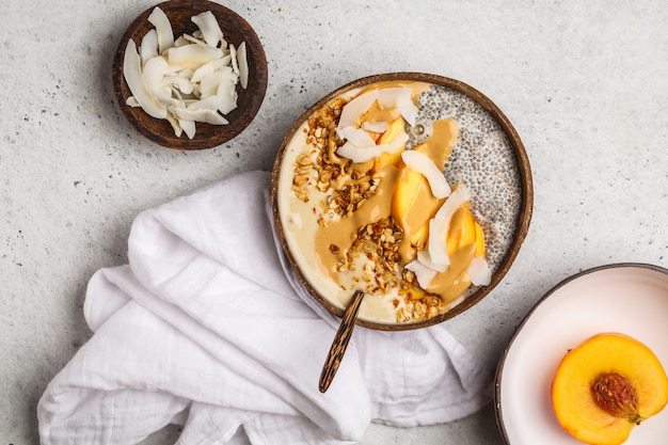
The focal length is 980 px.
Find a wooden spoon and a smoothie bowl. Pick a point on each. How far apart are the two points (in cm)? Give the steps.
Wooden spoon: pixel (340, 342), depth ≈ 52.1 cm
Smoothie bowl: pixel (402, 199), depth ≈ 51.9 cm
Difference across the image ≈ 8.2 cm
Depth difference = 52.1 − 51.9 = 0.2 cm
Distance = √(difference across the image² + depth difference²) = √(8.2² + 0.2²) = 8.2 cm
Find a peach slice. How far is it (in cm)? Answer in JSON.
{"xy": [413, 205], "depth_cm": 52.2}
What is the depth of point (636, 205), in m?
0.585
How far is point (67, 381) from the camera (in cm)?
56.5
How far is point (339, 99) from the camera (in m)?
0.538
